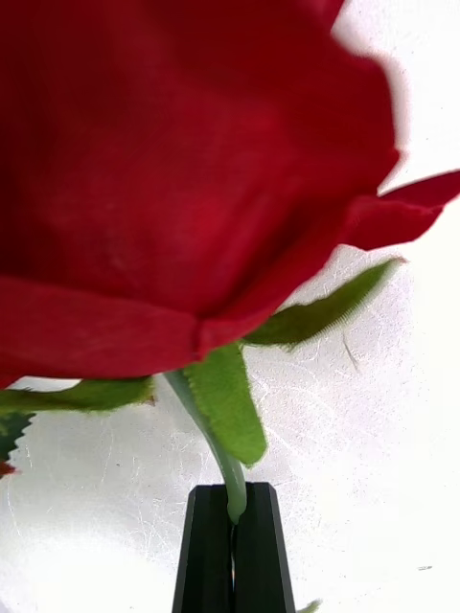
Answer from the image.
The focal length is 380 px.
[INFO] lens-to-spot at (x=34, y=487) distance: 5.1 in
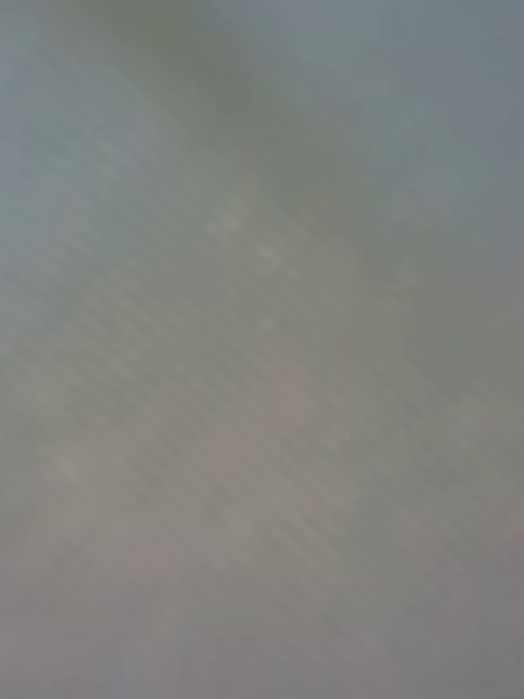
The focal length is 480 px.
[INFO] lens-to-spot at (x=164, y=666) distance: 10.6 in
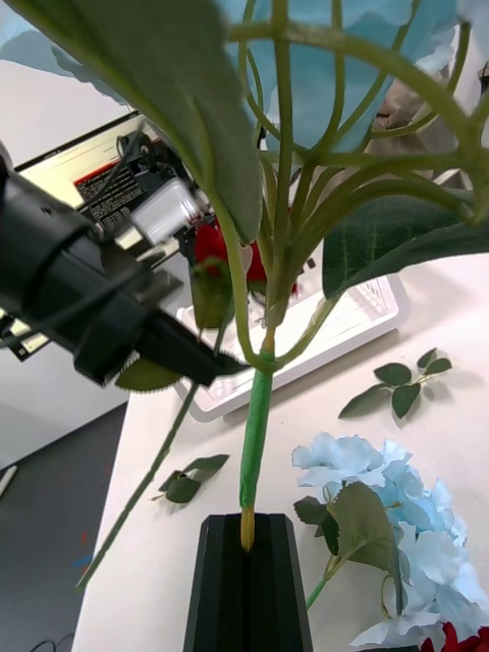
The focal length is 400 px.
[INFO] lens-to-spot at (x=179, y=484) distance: 21.0 in
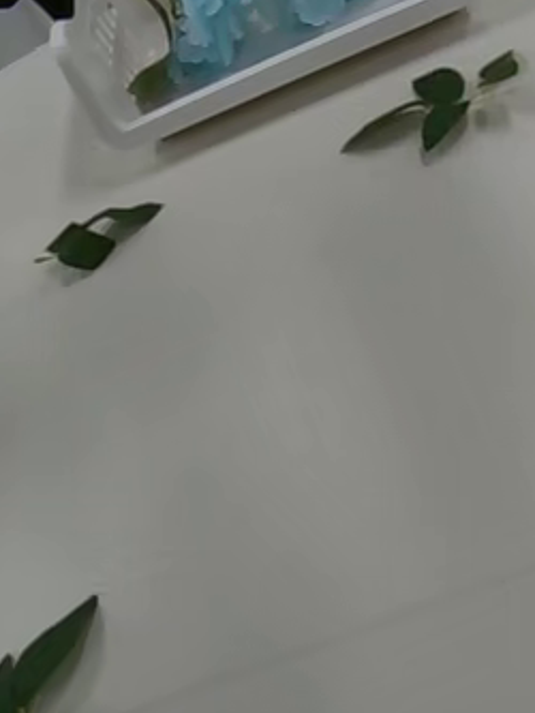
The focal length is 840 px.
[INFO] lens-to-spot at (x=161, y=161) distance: 31.6 in
